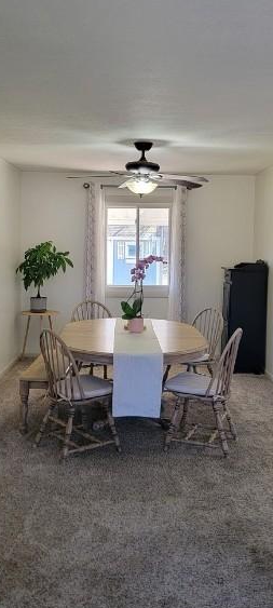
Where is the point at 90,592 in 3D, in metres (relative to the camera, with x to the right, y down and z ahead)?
(-0.19, 1.20, 1.98)

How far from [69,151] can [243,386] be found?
291cm

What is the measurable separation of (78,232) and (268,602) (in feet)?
15.2

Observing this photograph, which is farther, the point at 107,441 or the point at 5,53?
the point at 107,441

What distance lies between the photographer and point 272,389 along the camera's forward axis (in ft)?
15.5

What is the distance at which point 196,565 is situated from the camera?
2.15m

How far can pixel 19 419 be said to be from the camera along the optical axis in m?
3.80

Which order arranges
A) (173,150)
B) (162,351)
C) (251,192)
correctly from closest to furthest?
(162,351)
(173,150)
(251,192)

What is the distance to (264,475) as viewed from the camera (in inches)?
116

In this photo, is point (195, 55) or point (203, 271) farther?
point (203, 271)

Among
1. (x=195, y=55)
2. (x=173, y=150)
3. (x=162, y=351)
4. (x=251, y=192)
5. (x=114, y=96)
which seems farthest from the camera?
(x=251, y=192)

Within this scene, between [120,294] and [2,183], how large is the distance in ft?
6.61

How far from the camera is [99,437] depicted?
3.48 metres

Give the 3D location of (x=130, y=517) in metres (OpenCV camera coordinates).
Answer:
(-0.03, 1.13, 2.50)

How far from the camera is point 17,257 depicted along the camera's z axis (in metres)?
5.66

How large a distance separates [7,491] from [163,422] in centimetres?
140

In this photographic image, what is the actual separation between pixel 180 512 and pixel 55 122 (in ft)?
8.69

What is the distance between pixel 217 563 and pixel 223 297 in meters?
3.70

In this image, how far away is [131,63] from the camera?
2152 millimetres

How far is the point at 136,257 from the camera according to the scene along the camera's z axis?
598 cm

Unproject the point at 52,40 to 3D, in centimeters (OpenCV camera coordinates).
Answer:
(-35, -111, 190)

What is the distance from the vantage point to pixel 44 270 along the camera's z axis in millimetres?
5242
